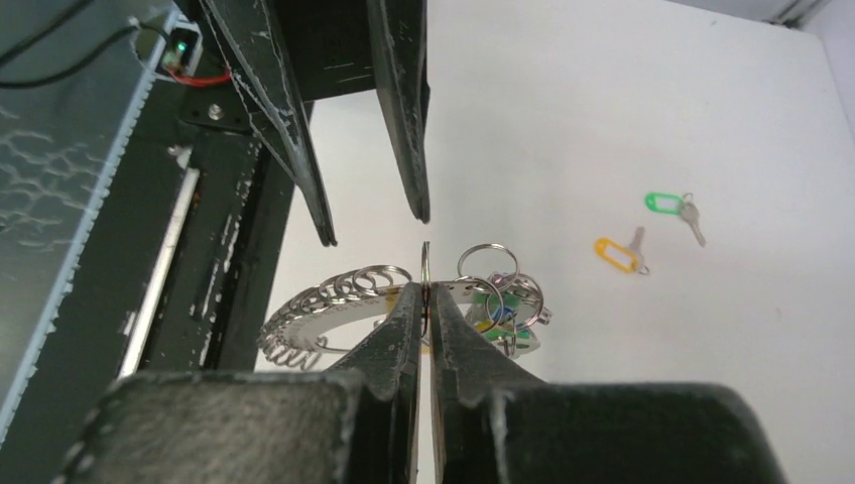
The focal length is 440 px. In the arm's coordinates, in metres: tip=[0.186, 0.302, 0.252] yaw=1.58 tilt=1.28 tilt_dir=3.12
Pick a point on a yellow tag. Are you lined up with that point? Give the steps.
Yellow tag: at (610, 251)
Going straight down, the gripper lands at: (389, 368)
Gap right in the picture ≈ 0.228 m
Gap up in the picture ≈ 0.122 m
Picture right, in the arm's axes = (cos(yaw), sin(yaw)) = (cos(1.58), sin(1.58)) = (-0.009, 1.000)
Picture up, in the arm's axes = (-sin(yaw), cos(yaw)) = (-1.000, -0.009)
Move = gap right × picture right + gap up × picture up = 0.228 × (-0.009, 1.000) + 0.122 × (-1.000, -0.009) = (-0.124, 0.227) m
Goal = tip + move = (0.186, 0.302) + (-0.124, 0.227) = (0.062, 0.529) m
Distance to move = √((-0.124)² + 0.227²) = 0.259 m
Lined up (within 0.02 m)? 0.259 ≥ 0.02, so no
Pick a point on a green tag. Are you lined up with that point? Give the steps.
Green tag: at (663, 202)
Going straight down, the gripper lands at: (389, 368)
Gap right in the picture ≈ 0.305 m
Gap up in the picture ≈ 0.186 m
Picture right, in the arm's axes = (cos(yaw), sin(yaw)) = (cos(1.58), sin(1.58)) = (-0.009, 1.000)
Picture up, in the arm's axes = (-sin(yaw), cos(yaw)) = (-1.000, -0.009)
Move = gap right × picture right + gap up × picture up = 0.305 × (-0.009, 1.000) + 0.186 × (-1.000, -0.009) = (-0.189, 0.303) m
Goal = tip + move = (0.186, 0.302) + (-0.189, 0.303) = (-0.003, 0.605) m
Distance to move = √((-0.189)² + 0.303²) = 0.357 m
Lined up (within 0.02 m)? 0.357 ≥ 0.02, so no
